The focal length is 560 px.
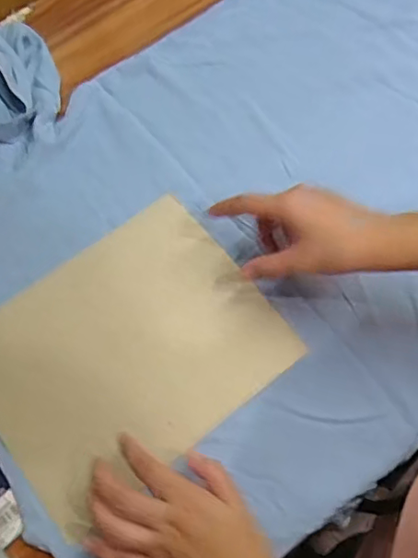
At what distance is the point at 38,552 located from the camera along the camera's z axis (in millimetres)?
436

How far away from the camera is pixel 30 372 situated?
1.608 feet

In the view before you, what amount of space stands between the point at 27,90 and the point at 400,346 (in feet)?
1.459

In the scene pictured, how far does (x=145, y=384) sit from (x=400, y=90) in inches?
16.03

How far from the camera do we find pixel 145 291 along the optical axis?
0.513 meters

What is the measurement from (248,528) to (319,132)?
0.387 metres

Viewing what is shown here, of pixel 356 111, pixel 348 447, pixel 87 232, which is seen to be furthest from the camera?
pixel 356 111

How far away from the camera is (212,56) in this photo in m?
0.614

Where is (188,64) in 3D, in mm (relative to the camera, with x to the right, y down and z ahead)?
(-23, -232, 611)

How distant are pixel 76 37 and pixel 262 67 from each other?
211 millimetres

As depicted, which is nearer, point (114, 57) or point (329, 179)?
point (329, 179)

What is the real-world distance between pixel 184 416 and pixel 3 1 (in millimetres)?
516

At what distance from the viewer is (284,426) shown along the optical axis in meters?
0.476

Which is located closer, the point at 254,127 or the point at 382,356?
the point at 382,356

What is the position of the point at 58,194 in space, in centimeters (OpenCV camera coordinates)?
(-14.6, -8.2, 54.3)

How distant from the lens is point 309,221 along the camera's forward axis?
431mm

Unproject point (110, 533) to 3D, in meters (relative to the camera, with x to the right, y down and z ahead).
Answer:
(-0.069, 0.178, 0.394)

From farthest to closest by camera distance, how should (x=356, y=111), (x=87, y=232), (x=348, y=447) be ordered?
1. (x=356, y=111)
2. (x=87, y=232)
3. (x=348, y=447)

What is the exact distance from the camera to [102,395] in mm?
484

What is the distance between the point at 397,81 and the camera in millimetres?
611

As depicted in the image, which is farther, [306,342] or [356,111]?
[356,111]

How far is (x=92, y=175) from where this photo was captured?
558mm

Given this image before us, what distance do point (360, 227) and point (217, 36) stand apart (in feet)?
1.051
